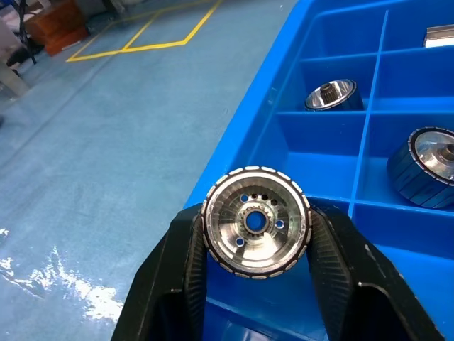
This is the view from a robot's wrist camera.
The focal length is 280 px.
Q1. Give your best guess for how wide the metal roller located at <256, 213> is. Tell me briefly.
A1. 3.4 centimeters, roughly.

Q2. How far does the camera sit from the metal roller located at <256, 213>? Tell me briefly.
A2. Estimated at 9.6 centimeters.

